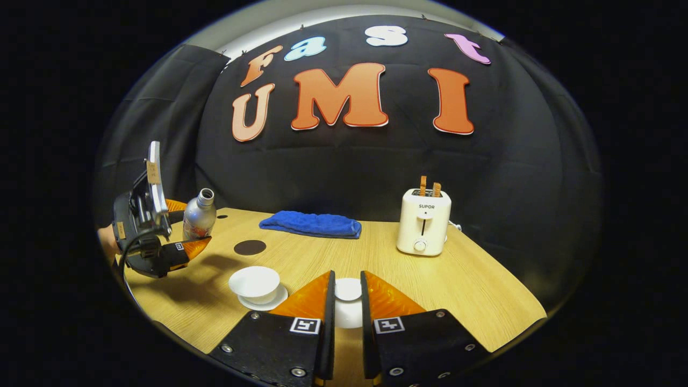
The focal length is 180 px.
Input: Is the camera more than 0.2m away from the dark round coaster at (250, 247)? Answer yes or no.
Output: Yes
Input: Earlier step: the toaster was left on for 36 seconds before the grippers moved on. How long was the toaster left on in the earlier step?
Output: 36 seconds
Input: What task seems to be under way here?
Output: Two grippers are handling containers on a table, one holding a silver bottle and the other at a white container.
Input: Judging from the image, how far is the wooden table at (473, 295) from pixel (461, 178) (meters)? Reply in plain English.
Output: It comes to 0.446m.
Input: How far is the wooden table at (473, 295) from me, looking through this camera (meters)? Reply in plain English.
Output: The camera is 0.196m from the wooden table at (473, 295).
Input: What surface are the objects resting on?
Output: A light wooden table
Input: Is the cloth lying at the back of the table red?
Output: No, the cloth is blue.
Input: Identify the one closer to the camera: the folded blue cloth at (312, 222) or the cream toaster at (424, 221). Reply in plain English.
Output: The cream toaster, by the look of it.
